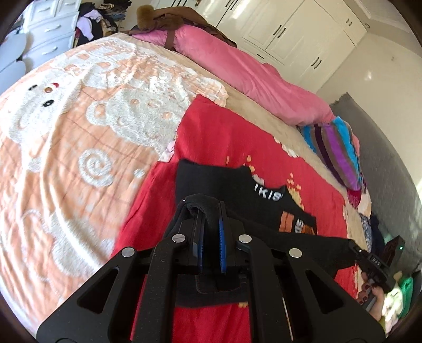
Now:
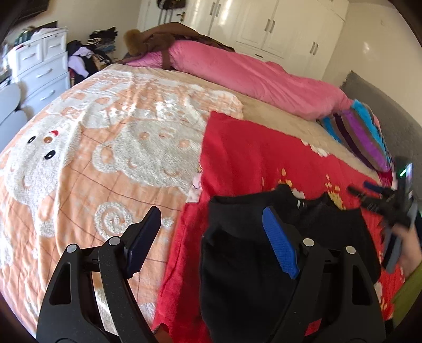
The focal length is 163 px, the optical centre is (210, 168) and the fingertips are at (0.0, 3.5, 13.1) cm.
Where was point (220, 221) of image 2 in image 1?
[183, 179]
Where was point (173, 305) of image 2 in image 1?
[131, 239]
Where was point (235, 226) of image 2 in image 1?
[194, 184]
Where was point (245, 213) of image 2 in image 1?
[206, 178]
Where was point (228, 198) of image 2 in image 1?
[193, 163]
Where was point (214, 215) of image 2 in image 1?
[179, 173]
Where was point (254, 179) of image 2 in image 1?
[220, 155]
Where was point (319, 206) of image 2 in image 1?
[276, 195]
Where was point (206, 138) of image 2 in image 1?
[187, 115]
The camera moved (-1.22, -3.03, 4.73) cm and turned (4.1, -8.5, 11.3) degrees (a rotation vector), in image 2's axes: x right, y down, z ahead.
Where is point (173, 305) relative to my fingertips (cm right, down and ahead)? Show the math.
Match in image 1: (131, 239)
Lens distortion: too large to triangulate
Depth by eye ≈ 12.5 cm
Right of the camera ≈ -4.0 cm
Down from the camera ≈ 14.7 cm
From the fingertips = (right, down, depth) - fingertips = (-4.0, 14.7, 12.5) - (0.0, 3.5, 13.1) = (-4.0, 11.2, -0.6) cm
Between the fingers? no
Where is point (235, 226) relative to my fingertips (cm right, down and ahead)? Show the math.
Match in image 1: (194, 184)
Lens distortion: too large to triangulate
Depth by eye ≈ 19.0 cm
Right of the camera ≈ 3.0 cm
Down from the camera ≈ 7.1 cm
From the fingertips = (right, down, depth) - fingertips = (3.0, 7.1, 19.0) - (0.0, 3.5, 13.1) = (3.0, 3.6, 5.9) cm
Between the fingers? no
